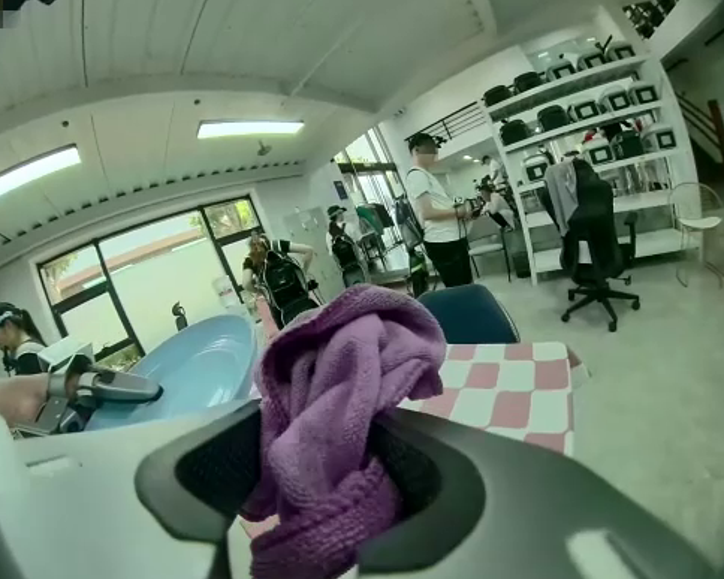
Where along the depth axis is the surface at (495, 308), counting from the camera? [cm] 76.2 cm
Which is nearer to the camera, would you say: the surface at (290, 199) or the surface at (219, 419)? the surface at (219, 419)
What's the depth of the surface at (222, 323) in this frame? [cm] 24.3 cm
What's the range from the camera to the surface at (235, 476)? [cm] 6.1 cm
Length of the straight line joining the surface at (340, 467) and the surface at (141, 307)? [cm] 362.3 cm
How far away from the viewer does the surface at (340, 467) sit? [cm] 7.0 cm
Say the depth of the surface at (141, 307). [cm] 216.4 cm
